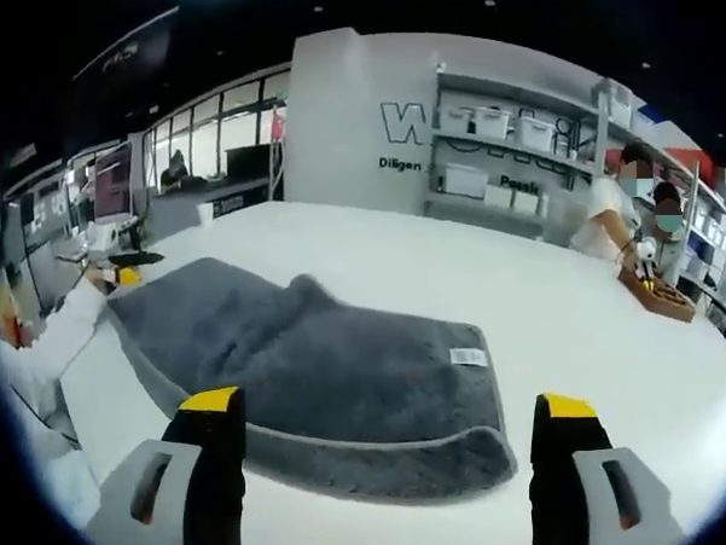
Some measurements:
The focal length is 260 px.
Q: Please tell me the depth of the surface at (406,294) as seen from the camera. Give it in cm. Roughly is fine. Digits only.
A: 46
Q: Check if the small white label at pixel (468,357) is closer to camera than the surface at (406,283).
A: Yes.
Q: Which would the camera see as farther away: the surface at (325,429) or the towel at pixel (319,365)?
A: towel at pixel (319,365)
Q: Determine the distance from the small white label at pixel (468,357) to the towel at pixel (319,365). Give it in cm. Roughly is fine. Digits only.
A: 19
Q: Need depth of the surface at (325,389) from the camera. Give it in cm. Roughly is fine. Digits only.
A: 26
Q: camera to the surface at (499,146) distance pls
Give it in cm. Roughly is fine. Digits only.
A: 201
Q: Is the distance from the camera to the surface at (355,141) smaller than the distance from the camera to the surface at (532,100)?
A: No.
Q: How far does the surface at (499,146) sit from the surface at (325,429)? Give it in cm. Roughly is fine. Digits only.
A: 264
